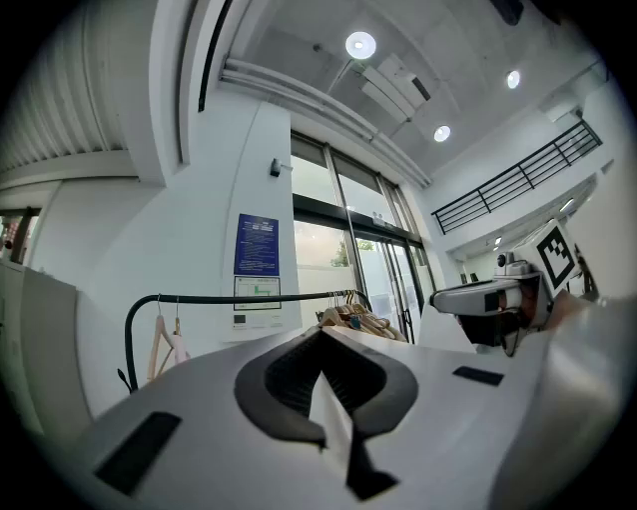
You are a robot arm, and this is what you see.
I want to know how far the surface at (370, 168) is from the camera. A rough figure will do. 3.64 m
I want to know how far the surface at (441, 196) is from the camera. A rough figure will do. 4.11 m
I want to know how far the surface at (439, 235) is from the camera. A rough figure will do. 4.14 m
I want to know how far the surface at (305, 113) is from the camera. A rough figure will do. 2.20 m
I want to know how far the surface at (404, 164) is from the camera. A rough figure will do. 3.75 m
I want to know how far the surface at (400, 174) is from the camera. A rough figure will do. 3.97 m
